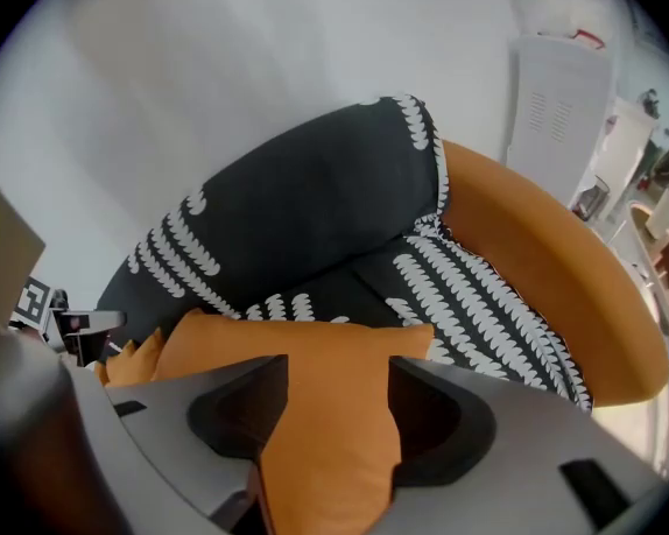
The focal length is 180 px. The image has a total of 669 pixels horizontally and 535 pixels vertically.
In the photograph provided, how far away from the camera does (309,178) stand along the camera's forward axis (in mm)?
287

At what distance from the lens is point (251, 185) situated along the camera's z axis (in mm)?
275

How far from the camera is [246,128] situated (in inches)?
9.92

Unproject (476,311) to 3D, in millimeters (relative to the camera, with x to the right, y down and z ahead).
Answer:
(219, 69, 222)

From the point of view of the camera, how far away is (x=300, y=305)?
33.9 centimetres

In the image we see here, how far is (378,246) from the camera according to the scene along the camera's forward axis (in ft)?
1.229

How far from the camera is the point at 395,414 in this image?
0.244ft

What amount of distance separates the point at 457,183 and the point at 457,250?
0.418ft

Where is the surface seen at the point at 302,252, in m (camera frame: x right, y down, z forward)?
(-0.068, -0.032, 0.370)

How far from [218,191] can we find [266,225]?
107 mm

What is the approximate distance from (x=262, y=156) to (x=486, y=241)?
1.358 ft

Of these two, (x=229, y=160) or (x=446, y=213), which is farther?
(x=446, y=213)

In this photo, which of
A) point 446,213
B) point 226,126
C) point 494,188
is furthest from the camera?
point 446,213

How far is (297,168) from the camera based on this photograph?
0.275 meters

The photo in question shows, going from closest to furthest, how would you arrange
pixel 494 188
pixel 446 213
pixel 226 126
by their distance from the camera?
pixel 494 188, pixel 226 126, pixel 446 213

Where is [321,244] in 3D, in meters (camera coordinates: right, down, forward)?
(-0.028, -0.049, 0.367)

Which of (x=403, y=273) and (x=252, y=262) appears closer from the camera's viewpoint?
(x=403, y=273)

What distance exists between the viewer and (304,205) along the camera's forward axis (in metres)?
0.311

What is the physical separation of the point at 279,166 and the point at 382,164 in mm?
184

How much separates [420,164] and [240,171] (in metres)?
0.331

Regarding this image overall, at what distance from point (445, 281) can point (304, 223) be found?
278mm

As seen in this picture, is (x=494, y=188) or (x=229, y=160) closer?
(x=494, y=188)

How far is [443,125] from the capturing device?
1.052 feet
